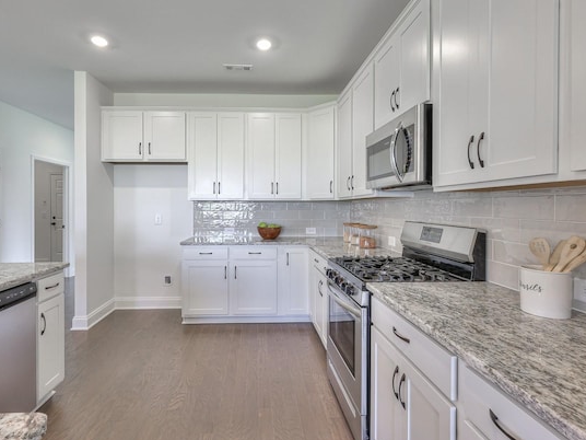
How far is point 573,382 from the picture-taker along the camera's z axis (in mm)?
743

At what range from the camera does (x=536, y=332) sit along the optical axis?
1023 millimetres

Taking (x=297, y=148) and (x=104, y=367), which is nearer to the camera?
(x=104, y=367)

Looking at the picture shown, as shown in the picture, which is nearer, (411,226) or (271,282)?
(411,226)

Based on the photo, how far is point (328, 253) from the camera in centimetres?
264

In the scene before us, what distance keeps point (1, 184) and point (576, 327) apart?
19.2 feet

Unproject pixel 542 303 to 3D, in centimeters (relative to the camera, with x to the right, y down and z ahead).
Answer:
(85, 29, 115)

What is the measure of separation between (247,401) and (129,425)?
2.37 ft

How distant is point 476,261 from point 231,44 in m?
2.53

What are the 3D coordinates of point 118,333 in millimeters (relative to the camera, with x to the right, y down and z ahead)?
(-1793, 1158, 3173)

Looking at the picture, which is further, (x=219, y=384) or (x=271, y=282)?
(x=271, y=282)

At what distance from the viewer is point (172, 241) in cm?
397

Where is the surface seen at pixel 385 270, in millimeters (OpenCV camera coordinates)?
(530, 294, 1897)

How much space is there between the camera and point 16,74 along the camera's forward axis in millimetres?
3253

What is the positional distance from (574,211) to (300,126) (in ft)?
9.42

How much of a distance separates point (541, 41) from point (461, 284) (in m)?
1.06

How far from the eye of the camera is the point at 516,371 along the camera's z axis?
2.58 ft

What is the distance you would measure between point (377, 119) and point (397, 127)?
1.60ft

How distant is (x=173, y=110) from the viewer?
3.57 metres

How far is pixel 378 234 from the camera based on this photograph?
317 cm

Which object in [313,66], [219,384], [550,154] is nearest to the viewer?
[550,154]

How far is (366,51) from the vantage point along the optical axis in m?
3.00

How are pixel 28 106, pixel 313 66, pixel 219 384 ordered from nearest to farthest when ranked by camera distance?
pixel 219 384 → pixel 313 66 → pixel 28 106
